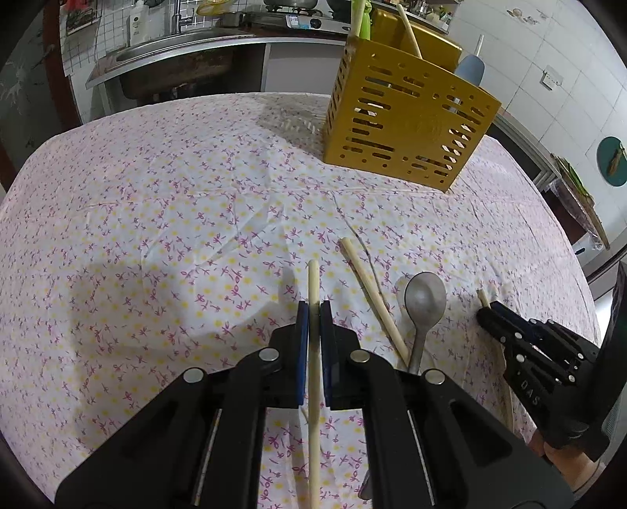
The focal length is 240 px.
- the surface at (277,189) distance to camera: 7.7 inches
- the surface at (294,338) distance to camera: 3.7 inches
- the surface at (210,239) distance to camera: 6.3 inches
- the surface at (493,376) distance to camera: 5.5 inches
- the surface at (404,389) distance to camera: 2.8 inches
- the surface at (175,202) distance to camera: 6.6 inches
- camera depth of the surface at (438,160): 8.6 inches
